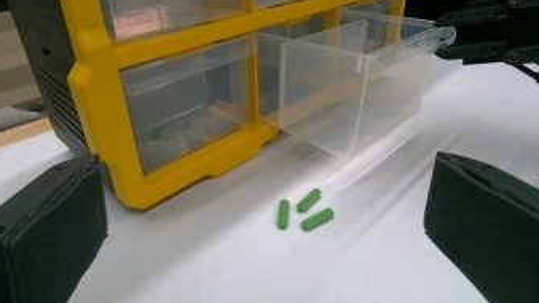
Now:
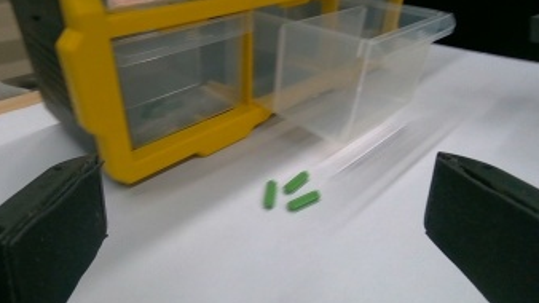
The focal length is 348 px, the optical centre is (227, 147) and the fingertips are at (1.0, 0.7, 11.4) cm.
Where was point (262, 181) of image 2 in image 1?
[274, 200]
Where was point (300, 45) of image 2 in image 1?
[302, 62]
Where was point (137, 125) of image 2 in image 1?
[148, 149]
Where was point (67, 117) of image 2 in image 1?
[78, 144]
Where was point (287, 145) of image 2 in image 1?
[296, 162]
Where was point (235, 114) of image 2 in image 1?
[244, 133]
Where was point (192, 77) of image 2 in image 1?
[199, 98]
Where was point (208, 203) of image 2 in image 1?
[221, 225]
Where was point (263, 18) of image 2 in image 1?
[267, 38]
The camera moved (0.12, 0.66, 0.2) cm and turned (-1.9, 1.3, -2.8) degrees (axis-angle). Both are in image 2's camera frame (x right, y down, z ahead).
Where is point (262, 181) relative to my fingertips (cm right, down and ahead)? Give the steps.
Same point in image 1: (274, 200)
Lens distortion: small
Without the rotation = (274, 200) rotated by (1.9, -1.3, 2.8) degrees = (263, 190)
Parallax in y = 190 − 181 = 9 px, too small to triangulate
Depth by eye ≈ 25.9 cm
Right of the camera = (x − centre x) × depth / focal length = (262 − 227) × 25.9 / 348 = 2.6 cm
Down from the camera = (y − centre y) × depth / focal length = (181 − 147) × 25.9 / 348 = 2.5 cm
From the fingertips = (right, down, depth) − fingertips = (2.6, 2.5, 25.9) − (1.0, 0.7, 11.4) = (1.6, 1.8, 14.5) cm
Between the fingers? no
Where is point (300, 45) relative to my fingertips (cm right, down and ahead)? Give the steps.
Same point in image 1: (302, 62)
Lens distortion: small
Without the rotation = (302, 62) rotated by (1.9, -1.3, 2.8) degrees = (299, 54)
Parallax in y = 54 − 45 = 9 px, too small to triangulate
Depth by eye ≈ 24.7 cm
Right of the camera = (x − centre x) × depth / focal length = (300 − 227) × 24.7 / 348 = 5.2 cm
Down from the camera = (y − centre y) × depth / focal length = (45 − 147) × 24.7 / 348 = -7.2 cm
From the fingertips = (right, down, depth) − fingertips = (5.2, -7.2, 24.7) − (1.0, 0.7, 11.4) = (4.2, -7.9, 13.3) cm
Between the fingers? no
